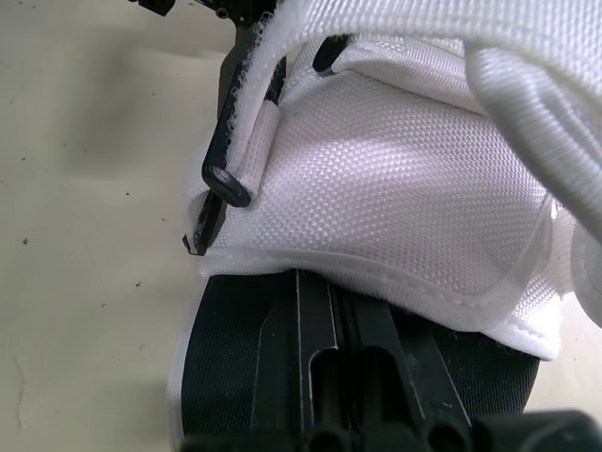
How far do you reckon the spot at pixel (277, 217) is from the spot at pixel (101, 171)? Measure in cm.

8.4 centimeters

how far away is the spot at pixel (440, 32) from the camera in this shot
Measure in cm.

6.3 centimeters

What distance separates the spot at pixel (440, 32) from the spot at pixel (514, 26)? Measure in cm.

1.2 centimeters

